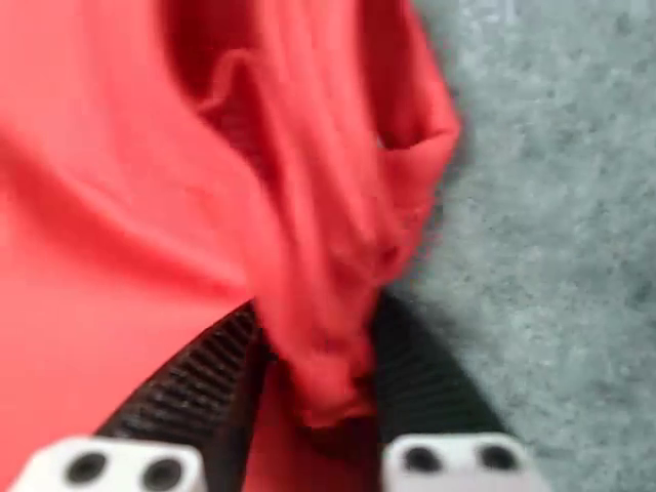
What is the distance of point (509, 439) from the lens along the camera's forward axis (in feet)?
0.261

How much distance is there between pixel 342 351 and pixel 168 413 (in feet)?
0.133

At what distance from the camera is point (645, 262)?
0.101 metres

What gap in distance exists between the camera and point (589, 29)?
0.290 ft

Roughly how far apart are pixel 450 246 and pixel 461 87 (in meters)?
0.034

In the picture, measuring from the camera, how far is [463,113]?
0.096 meters

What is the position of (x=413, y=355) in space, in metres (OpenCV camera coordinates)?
(0.020, 0.025, 0.101)

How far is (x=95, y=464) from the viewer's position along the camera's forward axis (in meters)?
0.075

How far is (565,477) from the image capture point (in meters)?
0.123

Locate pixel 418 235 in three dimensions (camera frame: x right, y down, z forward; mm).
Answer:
(21, -1, 103)

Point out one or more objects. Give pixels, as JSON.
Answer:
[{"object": "red shirt", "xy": [124, 205]}]

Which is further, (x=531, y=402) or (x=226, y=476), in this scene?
(x=531, y=402)

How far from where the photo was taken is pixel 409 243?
4.01 inches

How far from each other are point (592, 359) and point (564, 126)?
55 millimetres

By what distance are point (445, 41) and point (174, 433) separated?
0.089 meters

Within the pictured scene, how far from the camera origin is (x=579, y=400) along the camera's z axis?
0.375 ft
